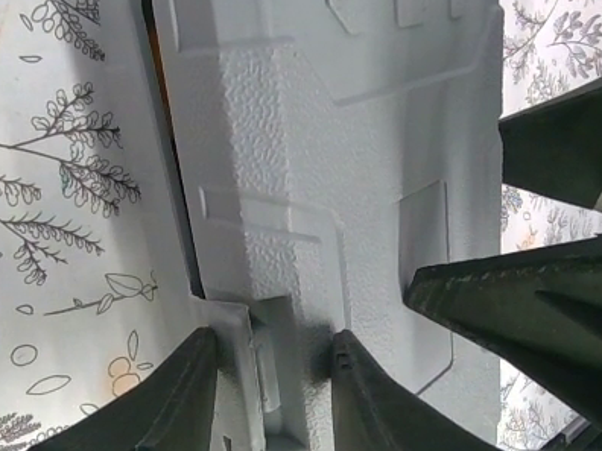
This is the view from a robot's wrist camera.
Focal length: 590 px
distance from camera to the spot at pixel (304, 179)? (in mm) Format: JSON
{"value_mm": 133}
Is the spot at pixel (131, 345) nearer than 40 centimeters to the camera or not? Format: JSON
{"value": true}
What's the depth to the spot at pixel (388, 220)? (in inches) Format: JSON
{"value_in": 6.2}
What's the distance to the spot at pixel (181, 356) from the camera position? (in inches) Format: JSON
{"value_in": 4.7}
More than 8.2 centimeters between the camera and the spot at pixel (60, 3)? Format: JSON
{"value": true}
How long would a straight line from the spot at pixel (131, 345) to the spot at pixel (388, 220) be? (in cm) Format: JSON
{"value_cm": 8.0}
